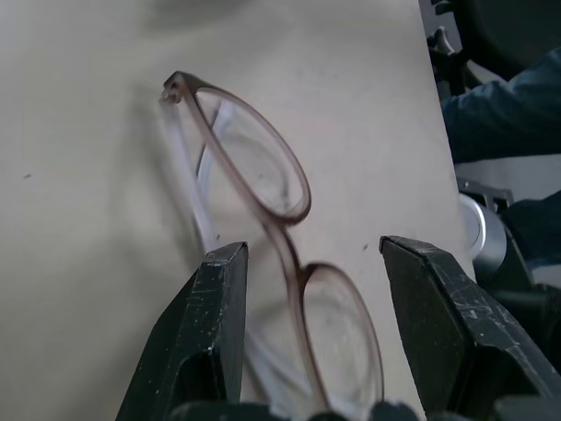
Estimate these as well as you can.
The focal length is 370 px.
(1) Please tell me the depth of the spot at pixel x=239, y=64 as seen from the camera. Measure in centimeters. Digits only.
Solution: 16.5
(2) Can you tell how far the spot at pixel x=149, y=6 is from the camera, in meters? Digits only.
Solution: 0.158
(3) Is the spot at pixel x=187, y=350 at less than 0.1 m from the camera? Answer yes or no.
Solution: yes
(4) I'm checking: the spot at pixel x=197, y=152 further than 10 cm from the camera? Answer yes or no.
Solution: yes
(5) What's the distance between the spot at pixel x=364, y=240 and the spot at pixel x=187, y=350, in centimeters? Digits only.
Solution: 11.1
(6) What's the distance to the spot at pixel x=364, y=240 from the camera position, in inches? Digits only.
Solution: 6.2
